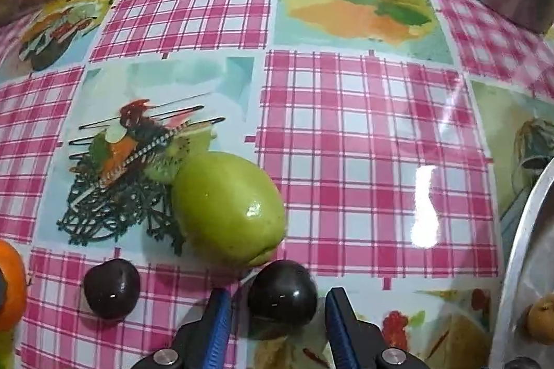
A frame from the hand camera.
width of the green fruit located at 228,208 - 4.1cm.
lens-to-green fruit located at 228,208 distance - 10.7cm.
